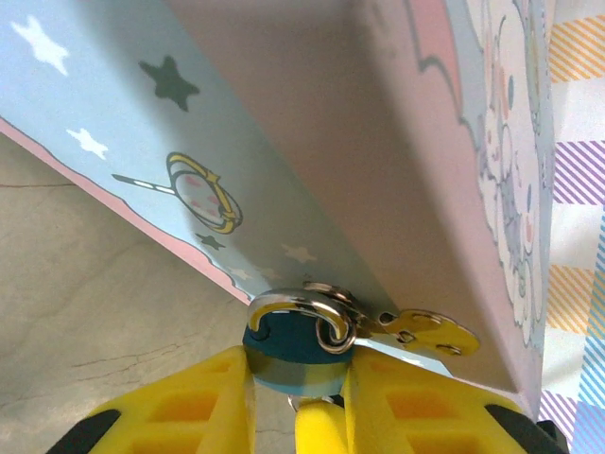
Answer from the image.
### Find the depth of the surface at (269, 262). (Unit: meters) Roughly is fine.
0.08m.

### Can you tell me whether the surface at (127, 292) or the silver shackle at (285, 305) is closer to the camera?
The silver shackle at (285, 305).

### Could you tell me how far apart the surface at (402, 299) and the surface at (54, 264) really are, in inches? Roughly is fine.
3in.

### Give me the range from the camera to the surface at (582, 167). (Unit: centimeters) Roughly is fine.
51cm.

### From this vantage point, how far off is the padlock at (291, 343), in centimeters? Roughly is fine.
8cm.

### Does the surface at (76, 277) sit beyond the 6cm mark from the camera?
Yep.

